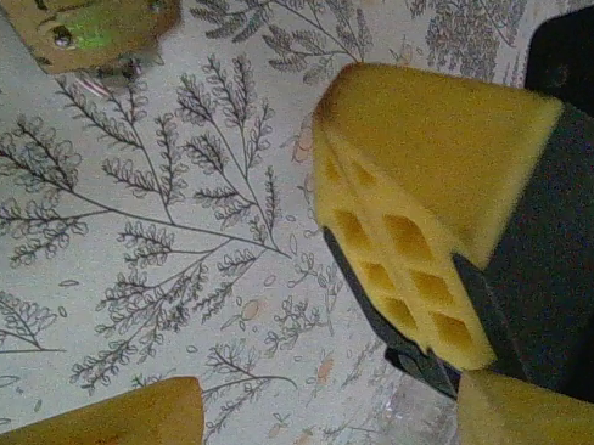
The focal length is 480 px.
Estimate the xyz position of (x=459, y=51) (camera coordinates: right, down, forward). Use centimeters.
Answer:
(8.7, -9.2, 24.9)

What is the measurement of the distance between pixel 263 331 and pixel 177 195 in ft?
0.28

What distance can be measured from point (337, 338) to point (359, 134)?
0.20 metres

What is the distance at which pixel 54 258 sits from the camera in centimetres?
11.7

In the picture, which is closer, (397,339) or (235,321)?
(397,339)

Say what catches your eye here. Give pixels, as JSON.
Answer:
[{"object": "padlock", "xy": [87, 5]}]

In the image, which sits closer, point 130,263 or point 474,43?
point 130,263

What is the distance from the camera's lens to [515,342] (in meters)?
0.08

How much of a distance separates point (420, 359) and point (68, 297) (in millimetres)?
90

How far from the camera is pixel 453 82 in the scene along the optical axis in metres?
0.08

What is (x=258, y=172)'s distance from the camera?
0.16 m

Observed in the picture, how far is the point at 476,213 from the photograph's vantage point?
7.4 cm

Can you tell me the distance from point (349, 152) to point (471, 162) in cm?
2.1

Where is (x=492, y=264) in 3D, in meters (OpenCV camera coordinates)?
(0.032, 0.007, 0.075)

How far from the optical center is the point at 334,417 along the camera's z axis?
0.30 metres

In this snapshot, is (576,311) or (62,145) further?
(62,145)

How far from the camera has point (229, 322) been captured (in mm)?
180

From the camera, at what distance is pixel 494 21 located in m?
0.27
